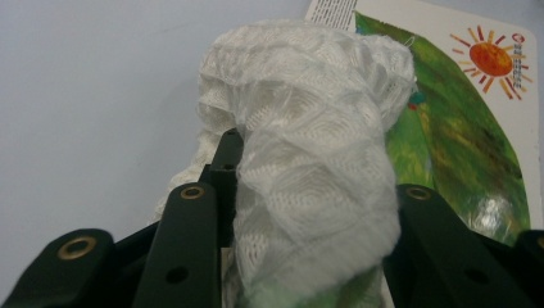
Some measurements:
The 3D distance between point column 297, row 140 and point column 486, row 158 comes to 11.1 cm.
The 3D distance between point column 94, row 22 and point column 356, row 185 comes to 18.8 cm.
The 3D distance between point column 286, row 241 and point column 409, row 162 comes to 8.9 cm.
